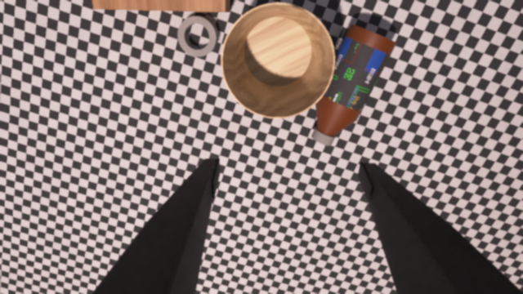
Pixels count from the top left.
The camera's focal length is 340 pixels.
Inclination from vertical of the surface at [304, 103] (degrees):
5°
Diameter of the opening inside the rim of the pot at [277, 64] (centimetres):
11.5 cm
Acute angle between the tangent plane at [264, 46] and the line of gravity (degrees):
90°
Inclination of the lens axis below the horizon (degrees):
68°
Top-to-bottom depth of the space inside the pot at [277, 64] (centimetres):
9.8 cm
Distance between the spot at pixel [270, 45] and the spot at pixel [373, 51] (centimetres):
12.8 cm
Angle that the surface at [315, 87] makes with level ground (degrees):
84°
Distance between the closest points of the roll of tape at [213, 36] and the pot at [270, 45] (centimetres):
3.1 cm
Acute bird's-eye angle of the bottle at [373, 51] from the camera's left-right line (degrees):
69°
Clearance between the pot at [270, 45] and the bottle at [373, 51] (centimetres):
1.7 cm
